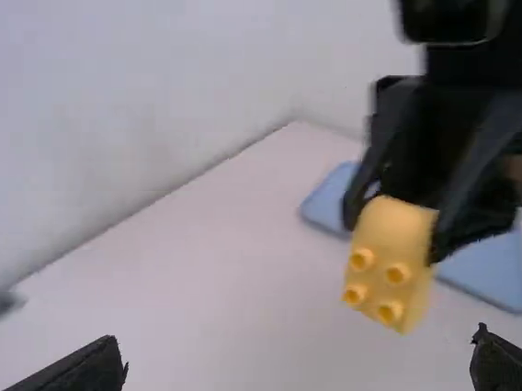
Operator: The yellow block at column 389, row 277, length end to end? Measure in inches.
Robot: Approximately 1.8 inches.
Operator: Width of the yellow block at column 389, row 277 please. Measure in inches.
Robot: Approximately 1.2 inches.
Operator: What's the z-distance of the yellow block at column 389, row 277 from the camera? Measure in inches.
Robot: Approximately 5.1 inches.
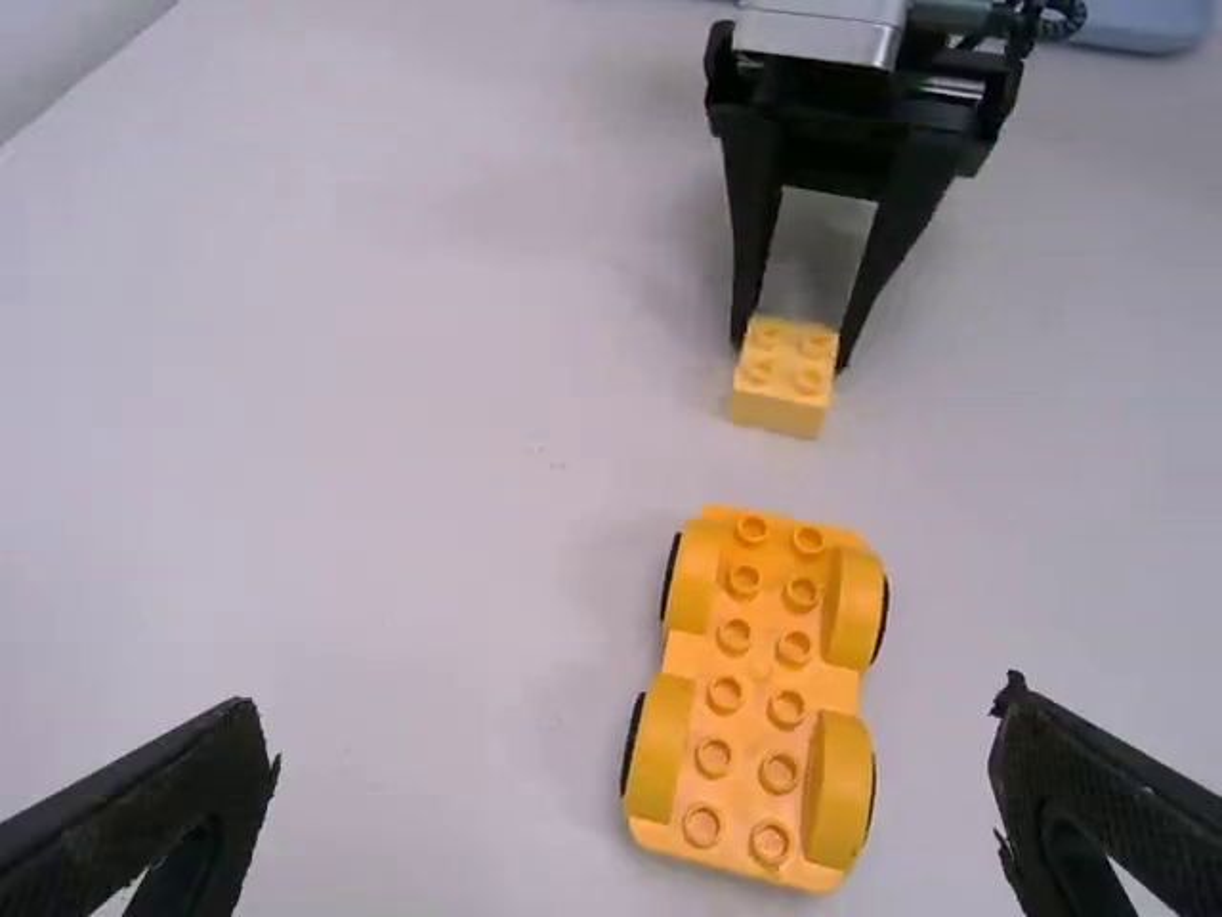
Operator: What's the z-distance of the yellow block at column 787, row 362 from the camera? Measure in inches.
Robot: Approximately 10.1 inches.
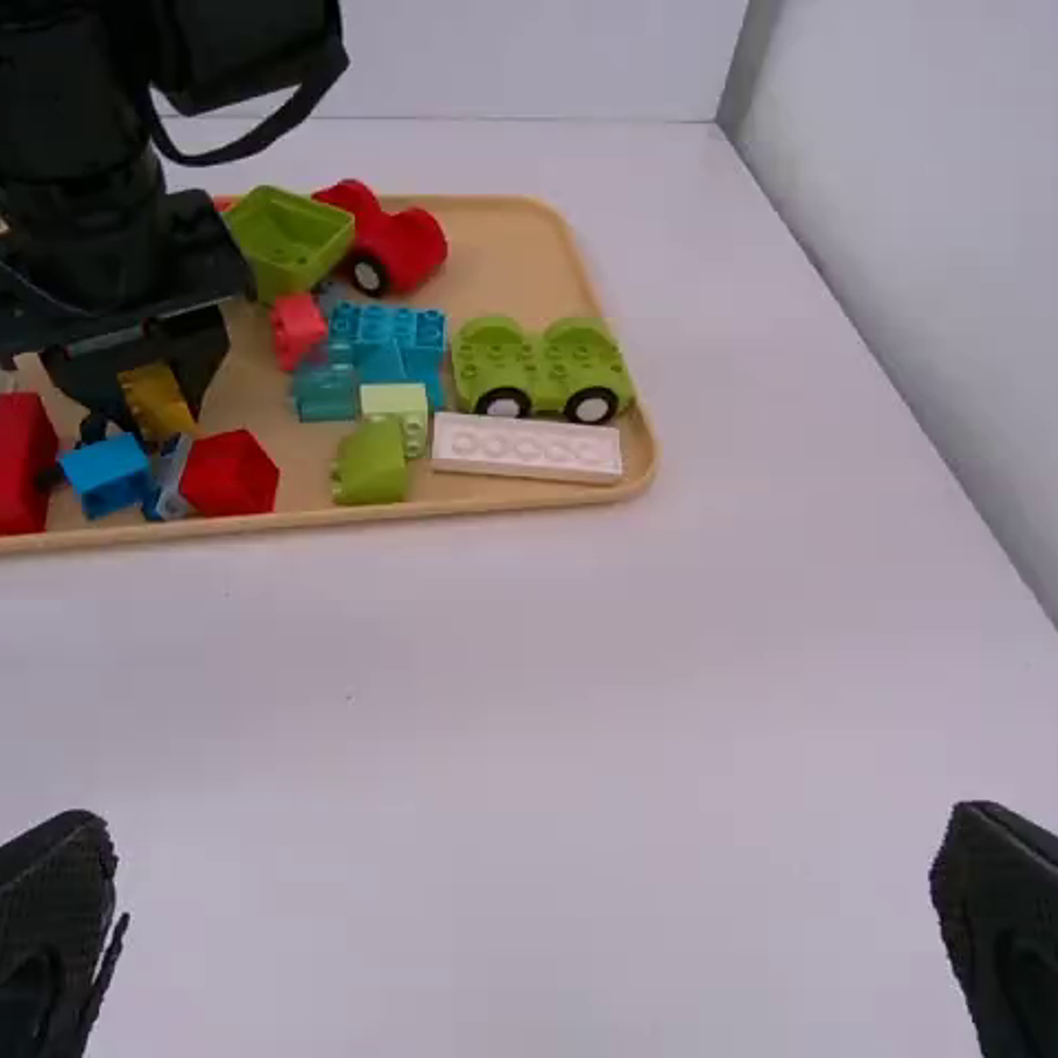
Operator: What's the z-distance of the block at column 538, row 450 from the camera? Measure in inches.
Robot: Approximately 17.2 inches.
